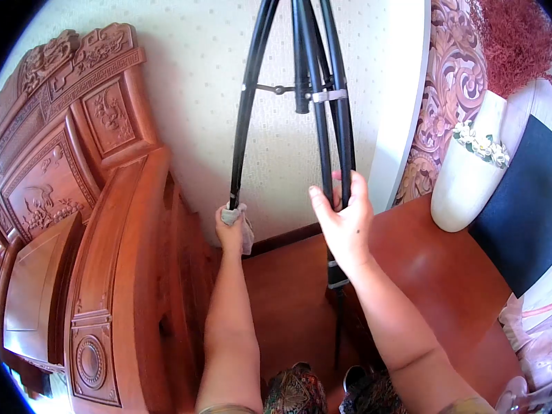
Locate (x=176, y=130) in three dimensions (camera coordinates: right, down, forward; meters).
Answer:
(-0.296, -0.225, 0.550)

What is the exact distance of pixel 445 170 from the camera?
0.40 m

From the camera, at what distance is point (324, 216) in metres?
0.25

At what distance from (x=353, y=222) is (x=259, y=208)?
25.57 inches

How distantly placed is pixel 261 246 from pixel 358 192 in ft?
2.56

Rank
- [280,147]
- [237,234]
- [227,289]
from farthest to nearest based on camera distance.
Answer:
[280,147] > [237,234] > [227,289]

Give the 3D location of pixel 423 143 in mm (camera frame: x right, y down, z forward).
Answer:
(575, -262, 661)

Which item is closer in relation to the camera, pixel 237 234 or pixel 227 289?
pixel 227 289

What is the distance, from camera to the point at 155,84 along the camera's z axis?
44.1 centimetres

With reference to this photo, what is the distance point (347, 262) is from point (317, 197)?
89 millimetres

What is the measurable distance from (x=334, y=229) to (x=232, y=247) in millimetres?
253

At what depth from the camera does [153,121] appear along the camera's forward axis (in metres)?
0.47

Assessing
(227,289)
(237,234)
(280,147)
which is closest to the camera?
(227,289)

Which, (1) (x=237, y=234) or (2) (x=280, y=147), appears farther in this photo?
(2) (x=280, y=147)

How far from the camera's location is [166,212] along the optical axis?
1.449 ft

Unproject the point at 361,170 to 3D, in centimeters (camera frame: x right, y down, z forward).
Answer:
(38.1, -17.0, 89.3)

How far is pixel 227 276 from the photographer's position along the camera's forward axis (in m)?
0.37

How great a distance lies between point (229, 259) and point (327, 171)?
0.27 m

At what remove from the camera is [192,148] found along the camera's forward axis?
0.61 meters

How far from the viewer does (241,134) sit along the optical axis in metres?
0.34

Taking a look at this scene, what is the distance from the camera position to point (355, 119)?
74.2 cm

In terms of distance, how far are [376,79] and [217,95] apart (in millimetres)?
572
